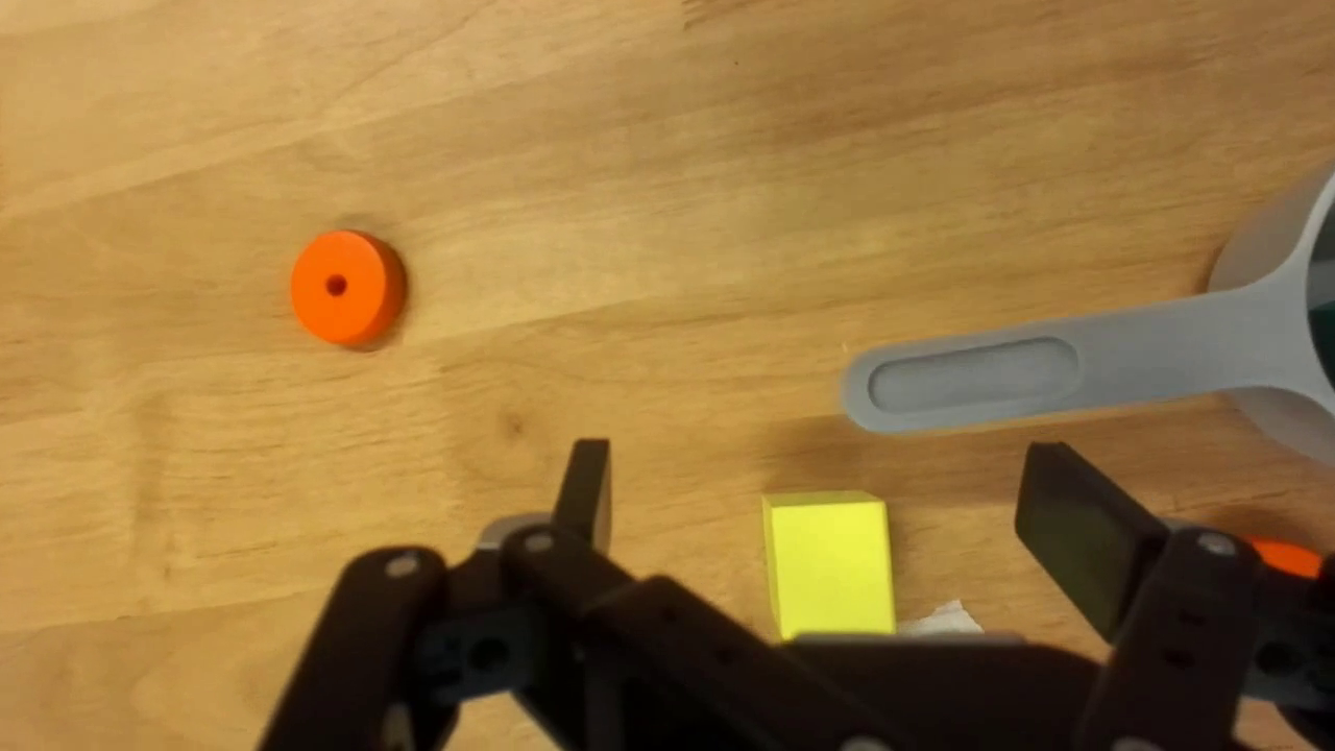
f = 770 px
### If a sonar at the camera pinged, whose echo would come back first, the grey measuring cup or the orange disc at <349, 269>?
the grey measuring cup

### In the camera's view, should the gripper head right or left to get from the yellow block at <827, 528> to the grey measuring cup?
right

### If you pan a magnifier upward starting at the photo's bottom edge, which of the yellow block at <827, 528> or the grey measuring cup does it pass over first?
the yellow block

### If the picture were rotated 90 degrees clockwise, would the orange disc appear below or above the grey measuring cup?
above

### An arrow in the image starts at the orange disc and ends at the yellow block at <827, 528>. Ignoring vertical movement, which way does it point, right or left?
right

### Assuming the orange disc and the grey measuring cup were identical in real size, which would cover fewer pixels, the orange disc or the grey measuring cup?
the orange disc

